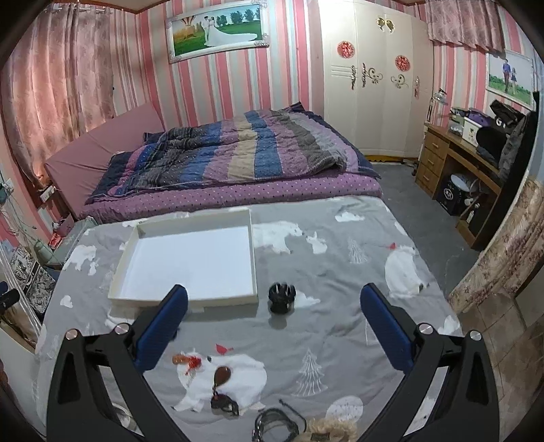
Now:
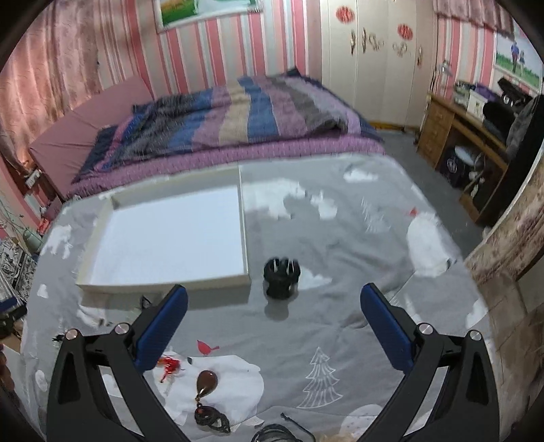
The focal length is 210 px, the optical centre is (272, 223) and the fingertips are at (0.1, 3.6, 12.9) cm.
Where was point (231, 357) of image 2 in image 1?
[242, 356]
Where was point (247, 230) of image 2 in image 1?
[256, 261]
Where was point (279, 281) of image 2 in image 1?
[279, 300]
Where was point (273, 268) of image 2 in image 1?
[276, 291]
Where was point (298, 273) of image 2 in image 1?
[294, 294]
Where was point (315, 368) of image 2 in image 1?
[306, 364]
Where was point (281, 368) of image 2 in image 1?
[280, 364]
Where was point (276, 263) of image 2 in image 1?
[278, 287]
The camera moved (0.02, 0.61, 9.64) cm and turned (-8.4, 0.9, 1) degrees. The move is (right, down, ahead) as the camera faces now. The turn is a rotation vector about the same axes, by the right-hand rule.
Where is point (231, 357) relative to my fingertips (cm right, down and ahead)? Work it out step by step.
Match in image 1: (242, 356)
Lens distortion: too large to triangulate
Depth ≈ 21.4 cm
Right of the camera ≈ -5.0 cm
Down from the camera ≈ 16.3 cm
Offset = (right, down, depth) − fingertips = (-5.0, 16.3, 21.4) − (0.1, 3.6, 12.9) = (-5.1, 12.7, 8.5) cm
Between the fingers? no
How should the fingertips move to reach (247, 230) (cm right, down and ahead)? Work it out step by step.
Match in image 1: (256, 261)
Lens distortion: small
With the camera's turn undone = (256, 261) rotated by (8.4, -0.9, -1) degrees = (253, 230)
Parallax in x = 253 − 247 = 6 px, too small to triangulate
Depth ≈ 34.1 cm
Right of the camera = (x − centre x) × depth ÷ focal length = (247 − 272) × 34.1 ÷ 210 = -4.1 cm
Down from the camera = (y − centre y) × depth ÷ focal length = (230 − 223) × 34.1 ÷ 210 = 1.1 cm
Offset = (right, down, depth) − fingertips = (-4.1, 1.1, 34.1) − (0.1, 3.6, 12.9) = (-4.2, -2.5, 21.2) cm
Between the fingers? no
